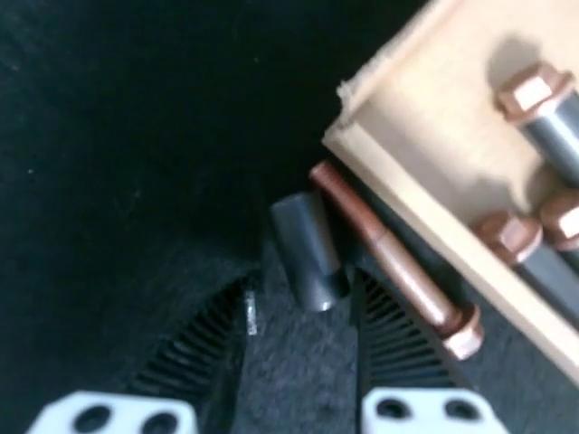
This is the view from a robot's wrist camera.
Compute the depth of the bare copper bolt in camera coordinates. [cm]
13.0 centimetres
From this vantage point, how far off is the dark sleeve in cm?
12.1 centimetres
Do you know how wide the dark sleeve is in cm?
1.6 centimetres
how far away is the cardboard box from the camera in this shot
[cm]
10.5 centimetres
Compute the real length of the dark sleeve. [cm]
3.6 centimetres
